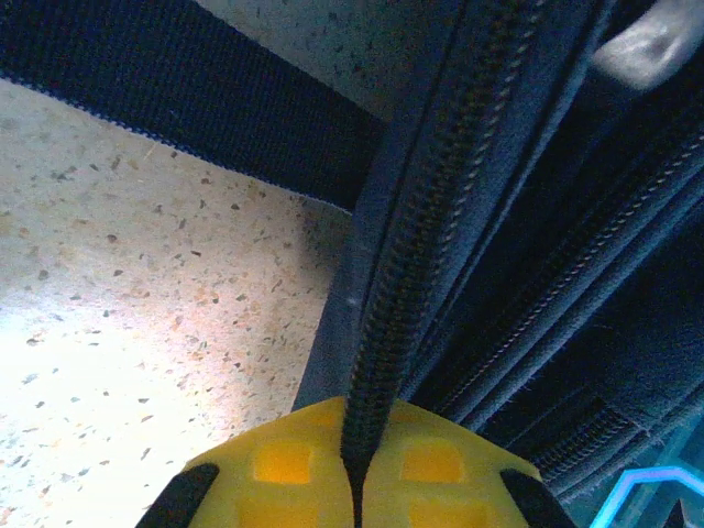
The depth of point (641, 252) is 7.9 centimetres.
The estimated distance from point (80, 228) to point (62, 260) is 0.7 centimetres.
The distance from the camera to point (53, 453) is 10.1 centimetres.
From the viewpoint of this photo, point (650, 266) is 8.6 centimetres away.
